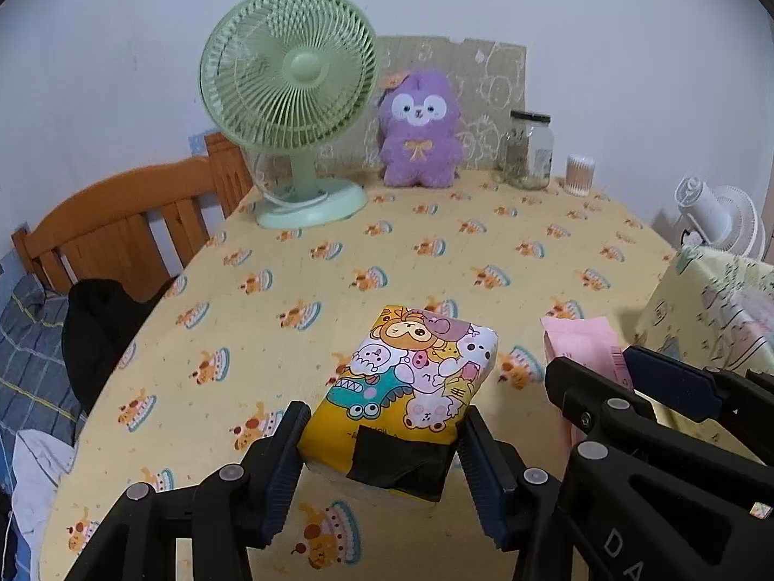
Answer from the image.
> Rejecting the object shown lower in the frame, which of the green desk fan or the yellow cartoon-print tissue pack would be chosen?
the green desk fan
> If a lamp at the camera lit two equally pale objects, which would get less light, the purple plush toy or the green desk fan?
the purple plush toy
> If this scene were split into depth-ordered layers for compositing, would the layer for the green desk fan sit above the layer for the yellow cartoon-print tissue pack?
no
> Moving at the same steady speed straight from the camera, which could the gripper reach first, the purple plush toy or the yellow cartoon-print tissue pack?
the yellow cartoon-print tissue pack
> From the viewpoint of someone facing the lens, which side is the green desk fan on when compared to the purple plush toy, right or left?
right
> If a wiper moved rightward across the whole photo, which would it pass later, the green desk fan or the purple plush toy?
the purple plush toy
